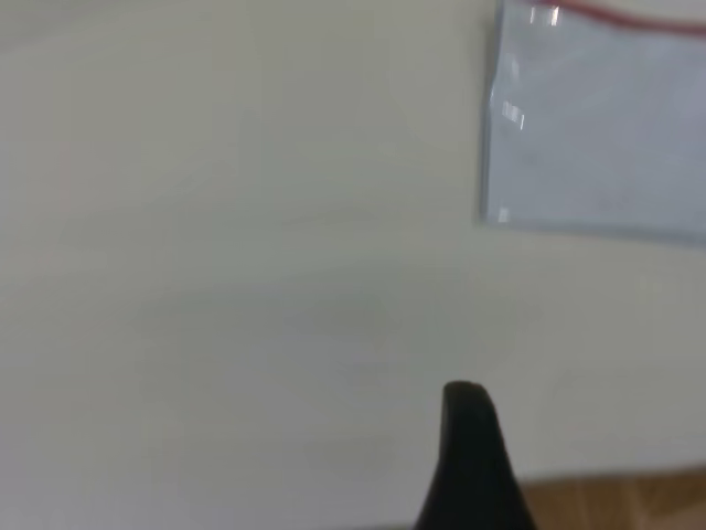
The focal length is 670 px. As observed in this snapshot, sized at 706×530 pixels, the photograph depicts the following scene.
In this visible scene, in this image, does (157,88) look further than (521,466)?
Yes

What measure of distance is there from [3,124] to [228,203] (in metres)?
0.213

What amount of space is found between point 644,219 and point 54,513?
493 mm

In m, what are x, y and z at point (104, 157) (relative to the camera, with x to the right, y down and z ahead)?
(-0.216, -0.098, 0.574)

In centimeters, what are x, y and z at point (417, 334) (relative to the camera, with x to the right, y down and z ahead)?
(4.3, 4.6, 51.3)

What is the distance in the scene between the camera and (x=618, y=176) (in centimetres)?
57.5

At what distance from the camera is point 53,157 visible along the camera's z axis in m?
0.573

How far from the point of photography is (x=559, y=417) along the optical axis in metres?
0.486

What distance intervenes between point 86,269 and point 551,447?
14.63 inches

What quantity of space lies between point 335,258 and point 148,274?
0.480 ft

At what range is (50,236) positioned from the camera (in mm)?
540

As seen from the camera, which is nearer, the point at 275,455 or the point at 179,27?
the point at 275,455

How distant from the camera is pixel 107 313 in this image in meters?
0.513

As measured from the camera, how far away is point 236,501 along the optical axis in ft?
1.496

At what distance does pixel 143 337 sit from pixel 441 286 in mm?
230

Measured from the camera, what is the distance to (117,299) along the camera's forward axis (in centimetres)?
51.8

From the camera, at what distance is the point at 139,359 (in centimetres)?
49.8

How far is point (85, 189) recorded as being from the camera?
560 mm

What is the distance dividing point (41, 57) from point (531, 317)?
490mm

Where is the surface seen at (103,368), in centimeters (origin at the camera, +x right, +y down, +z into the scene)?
(-18.7, 6.9, 49.5)
